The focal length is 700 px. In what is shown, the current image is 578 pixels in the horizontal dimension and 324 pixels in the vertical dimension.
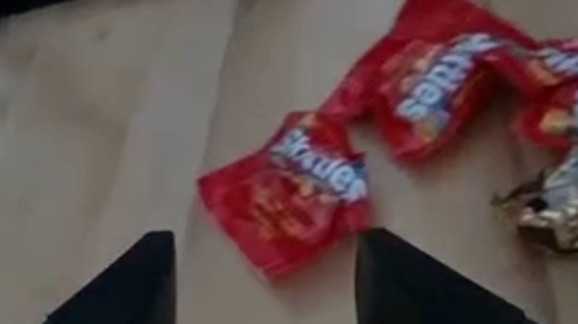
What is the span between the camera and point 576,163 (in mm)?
250

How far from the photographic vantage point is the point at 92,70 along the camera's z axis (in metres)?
0.417

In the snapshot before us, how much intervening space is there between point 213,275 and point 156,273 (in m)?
0.201

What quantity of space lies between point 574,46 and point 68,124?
0.838ft

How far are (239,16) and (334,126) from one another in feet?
0.461

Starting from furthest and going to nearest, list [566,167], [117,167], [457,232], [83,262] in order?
[117,167] → [83,262] → [457,232] → [566,167]

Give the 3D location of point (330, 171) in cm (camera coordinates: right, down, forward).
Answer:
(1.5, 0.4, 28.2)

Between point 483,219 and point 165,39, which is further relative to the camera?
point 165,39

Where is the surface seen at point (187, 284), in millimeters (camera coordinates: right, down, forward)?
(-42, 50, 286)

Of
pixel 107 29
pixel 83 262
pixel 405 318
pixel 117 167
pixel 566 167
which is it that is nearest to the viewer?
pixel 405 318

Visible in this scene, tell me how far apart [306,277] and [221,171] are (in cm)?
6.6

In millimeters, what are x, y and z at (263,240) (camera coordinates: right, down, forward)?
(-11, 31, 285)

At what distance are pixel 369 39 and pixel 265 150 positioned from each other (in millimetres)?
93

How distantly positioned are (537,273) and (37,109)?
0.944ft

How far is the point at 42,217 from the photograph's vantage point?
33.7 cm

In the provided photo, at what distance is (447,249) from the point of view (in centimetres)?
26.7

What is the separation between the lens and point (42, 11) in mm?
489

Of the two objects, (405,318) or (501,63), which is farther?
(501,63)

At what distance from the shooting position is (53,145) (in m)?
0.376

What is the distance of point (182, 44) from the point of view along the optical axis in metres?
0.408

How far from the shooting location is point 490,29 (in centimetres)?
32.0

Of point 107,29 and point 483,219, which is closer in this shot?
point 483,219

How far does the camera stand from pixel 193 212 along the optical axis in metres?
0.313
